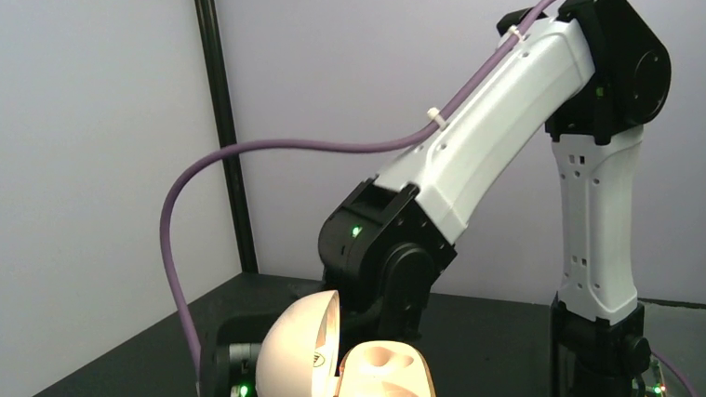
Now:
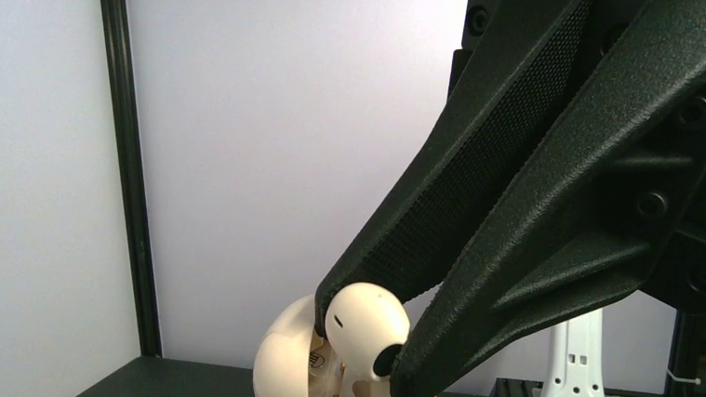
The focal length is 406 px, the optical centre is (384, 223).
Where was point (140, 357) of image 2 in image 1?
[241, 273]
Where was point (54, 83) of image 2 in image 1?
[157, 39]
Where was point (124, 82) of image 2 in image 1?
[210, 34]
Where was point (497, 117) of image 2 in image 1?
moved
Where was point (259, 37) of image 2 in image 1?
out of view
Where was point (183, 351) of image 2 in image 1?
[273, 268]
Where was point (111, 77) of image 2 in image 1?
[199, 31]
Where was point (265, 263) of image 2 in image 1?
[338, 190]
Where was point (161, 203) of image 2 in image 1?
[248, 141]
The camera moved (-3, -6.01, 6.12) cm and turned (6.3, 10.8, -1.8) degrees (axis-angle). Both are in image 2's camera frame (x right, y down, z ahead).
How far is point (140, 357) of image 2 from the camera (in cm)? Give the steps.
Same point in image 1: (241, 273)
Lens distortion: small
Corrected for the turn = (241, 273) rotated by (-6.3, -10.8, 1.8) degrees = (141, 320)
Parallax in y = 320 - 357 = -37 px
Pixels from centre = 320 - 223 = 97 px
Depth = (focal length * move down - pixels from centre * move ahead) / parallax = (406 * (-6.01) - 97 * 6.12) / (-37) = (-2440.06 - 593.64) / (-37) = -3033.7 / (-37) = 82.0 cm
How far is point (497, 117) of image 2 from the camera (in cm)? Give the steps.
Same point in image 1: it moved, so can't triangulate
Depth by eye: about 7.8 cm
